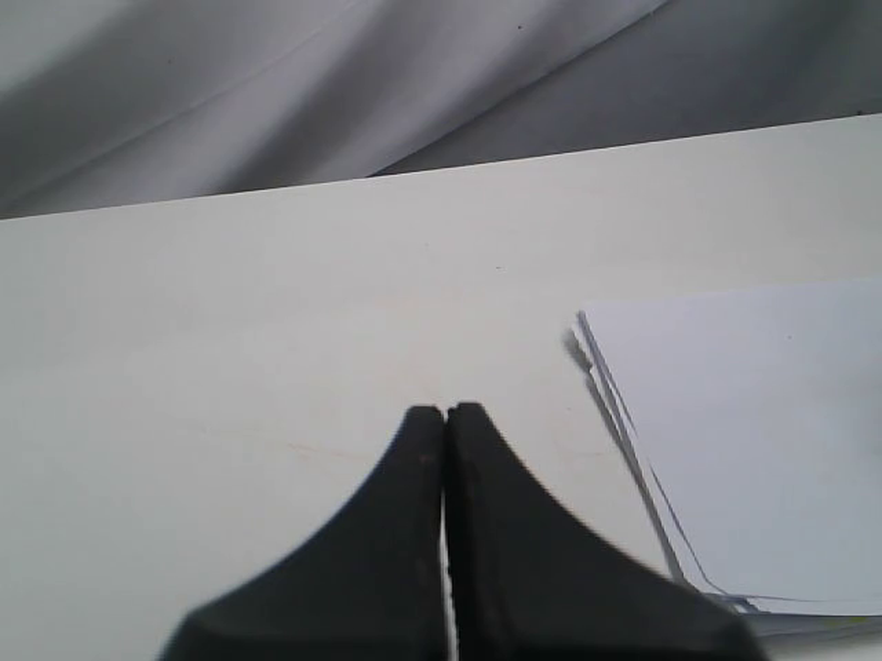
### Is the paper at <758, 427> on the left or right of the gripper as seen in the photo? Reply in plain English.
Aligning the TCP with the paper at <758, 427> requires a shift to the right.

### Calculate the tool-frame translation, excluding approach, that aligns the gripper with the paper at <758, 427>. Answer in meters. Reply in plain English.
To line the gripper up with the paper at <758, 427> in its own frame, it should move 0.163 m right and 0.113 m down.

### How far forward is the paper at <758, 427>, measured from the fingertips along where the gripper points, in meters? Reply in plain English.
For the fingertips to be even with the paper at <758, 427>, the arm must advance 0.207 m.

